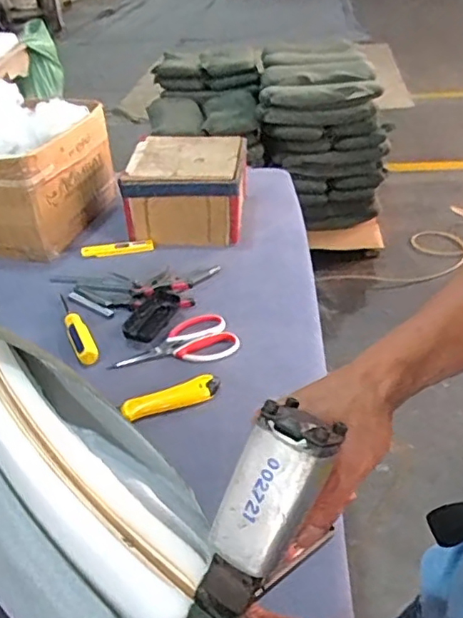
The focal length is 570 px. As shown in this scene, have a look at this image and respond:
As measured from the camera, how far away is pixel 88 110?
1141 mm

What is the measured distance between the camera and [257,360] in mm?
825

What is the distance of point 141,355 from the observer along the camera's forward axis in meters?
0.826

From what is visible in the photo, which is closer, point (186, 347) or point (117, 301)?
point (186, 347)

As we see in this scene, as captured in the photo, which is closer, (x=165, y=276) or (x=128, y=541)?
(x=128, y=541)

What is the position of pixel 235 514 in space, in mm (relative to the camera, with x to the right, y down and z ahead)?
(2, 113, 304)

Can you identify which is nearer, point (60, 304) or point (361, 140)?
point (60, 304)

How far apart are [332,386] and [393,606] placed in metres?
1.109

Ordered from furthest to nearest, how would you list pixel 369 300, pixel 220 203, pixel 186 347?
pixel 369 300 → pixel 220 203 → pixel 186 347

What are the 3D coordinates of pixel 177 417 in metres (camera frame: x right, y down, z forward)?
(-0.070, 0.142, 0.729)

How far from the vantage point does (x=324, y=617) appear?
51.9 centimetres

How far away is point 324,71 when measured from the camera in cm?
250.3

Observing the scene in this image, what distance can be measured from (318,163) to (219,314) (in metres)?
1.567

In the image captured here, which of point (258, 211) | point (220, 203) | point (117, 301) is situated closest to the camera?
point (117, 301)

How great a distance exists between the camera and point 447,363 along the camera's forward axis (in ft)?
1.252

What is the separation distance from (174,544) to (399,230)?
2511 millimetres

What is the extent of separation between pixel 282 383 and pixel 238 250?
36.8 centimetres

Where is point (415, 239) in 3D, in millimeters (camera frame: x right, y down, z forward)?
(797, -294, 2621)

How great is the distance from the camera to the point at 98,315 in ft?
2.943

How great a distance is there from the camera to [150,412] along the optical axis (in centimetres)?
73.1

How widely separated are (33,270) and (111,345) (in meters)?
0.316

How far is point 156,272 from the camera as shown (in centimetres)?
101.4

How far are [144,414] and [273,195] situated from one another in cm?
64.5
